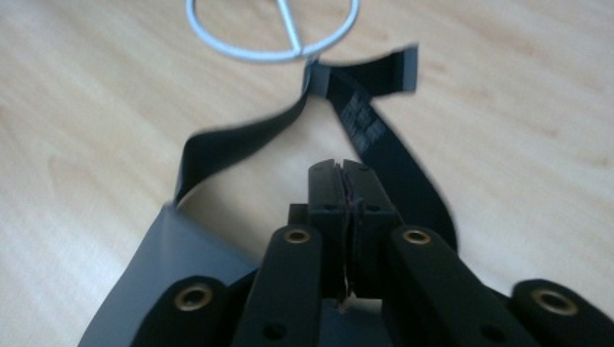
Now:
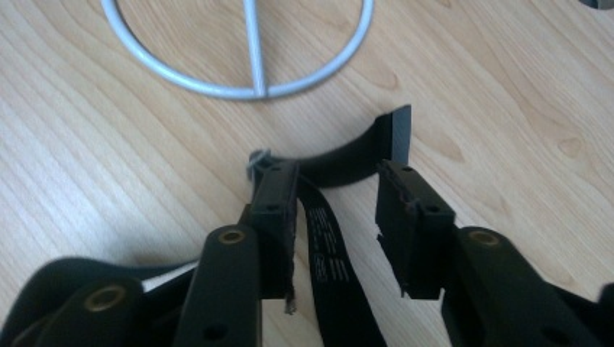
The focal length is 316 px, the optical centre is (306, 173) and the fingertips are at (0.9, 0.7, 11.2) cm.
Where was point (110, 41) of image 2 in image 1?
[199, 44]
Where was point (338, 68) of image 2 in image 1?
[345, 31]
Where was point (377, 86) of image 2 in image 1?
[374, 38]
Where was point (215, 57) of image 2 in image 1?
[265, 42]
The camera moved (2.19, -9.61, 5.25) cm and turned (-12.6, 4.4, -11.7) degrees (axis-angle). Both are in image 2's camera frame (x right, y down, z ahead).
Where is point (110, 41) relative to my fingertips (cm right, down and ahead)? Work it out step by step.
Match in image 1: (199, 44)
Lens distortion: small
Without the rotation = (199, 44) rotated by (12.6, -4.4, 11.7) degrees = (196, -78)
Parallax in y = -78 - 41 = -119 px
Pixels from centre = -78 - 173 = -251 px
Depth = (focal length * move down - pixels from centre * move ahead) / parallax = (316 * (-9.61) - (-251) * 5.25) / (-119) = (-3036.76 - (-1317.75)) / (-119) = -1719.01 / (-119) = 14.4 cm
Right of the camera = (x - centre x) * depth / focal length = (110 - 306) * 14.4 / 316 = -8.9 cm
Down from the camera = (y - centre y) * depth / focal length = (41 - 173) * 14.4 / 316 = -6.0 cm
Offset = (right, down, depth) - fingertips = (-8.9, -6.0, 14.4) - (0.9, 0.7, 11.2) = (-9.8, -6.7, 3.2) cm
Between the fingers? no
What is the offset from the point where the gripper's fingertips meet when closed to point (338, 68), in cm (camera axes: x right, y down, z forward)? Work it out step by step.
Match in image 1: (345, 31)
Lens distortion: small
Without the rotation = (345, 31) rotated by (12.6, -4.4, 11.7) degrees = (363, -50)
Parallax in y = -50 - 68 = -118 px
Pixels from centre = -50 - 173 = -223 px
Depth = (focal length * move down - pixels from centre * move ahead) / parallax = (316 * (-9.61) - (-223) * 5.25) / (-118) = (-3036.76 - (-1170.75)) / (-118) = -1866.01 / (-118) = 15.8 cm
Right of the camera = (x - centre x) * depth / focal length = (338 - 306) * 15.8 / 316 = 1.6 cm
Down from the camera = (y - centre y) * depth / focal length = (68 - 173) * 15.8 / 316 = -5.2 cm
Offset = (right, down, depth) - fingertips = (1.6, -5.2, 15.8) - (0.9, 0.7, 11.2) = (0.7, -5.9, 4.6) cm
Between the fingers? no
